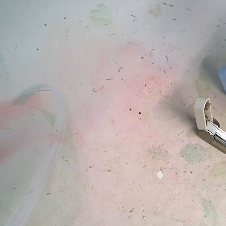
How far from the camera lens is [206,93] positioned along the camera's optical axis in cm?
37.9

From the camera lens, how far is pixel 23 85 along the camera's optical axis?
386 millimetres

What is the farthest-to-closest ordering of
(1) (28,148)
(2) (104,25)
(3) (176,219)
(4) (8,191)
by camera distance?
(2) (104,25) → (1) (28,148) → (4) (8,191) → (3) (176,219)

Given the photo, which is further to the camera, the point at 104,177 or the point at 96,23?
the point at 96,23

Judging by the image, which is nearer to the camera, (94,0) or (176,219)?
(176,219)

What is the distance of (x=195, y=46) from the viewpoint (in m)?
0.416

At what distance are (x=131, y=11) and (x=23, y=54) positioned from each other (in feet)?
0.653

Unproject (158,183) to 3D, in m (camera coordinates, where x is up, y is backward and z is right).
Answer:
(-0.097, -0.324, 0.067)

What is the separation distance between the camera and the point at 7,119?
365 mm

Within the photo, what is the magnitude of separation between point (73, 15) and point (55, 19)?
0.100ft

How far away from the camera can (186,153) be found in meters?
0.340

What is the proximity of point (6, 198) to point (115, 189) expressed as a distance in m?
0.135

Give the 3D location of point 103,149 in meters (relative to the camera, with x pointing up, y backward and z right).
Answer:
(-0.051, -0.346, -0.011)

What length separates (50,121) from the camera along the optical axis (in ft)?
1.191

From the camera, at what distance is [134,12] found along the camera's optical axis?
0.443 m

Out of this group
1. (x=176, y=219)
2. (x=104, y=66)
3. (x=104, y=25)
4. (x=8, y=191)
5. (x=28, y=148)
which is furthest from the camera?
(x=104, y=25)

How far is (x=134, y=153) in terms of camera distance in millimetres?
341

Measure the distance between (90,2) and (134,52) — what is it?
0.404 feet

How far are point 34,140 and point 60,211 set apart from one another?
0.099 meters

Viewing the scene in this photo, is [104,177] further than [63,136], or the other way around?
[63,136]

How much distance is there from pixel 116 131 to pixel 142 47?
0.154m

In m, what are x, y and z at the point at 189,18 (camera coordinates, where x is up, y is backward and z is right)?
(0.172, -0.440, 0.152)

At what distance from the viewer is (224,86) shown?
37.4 centimetres
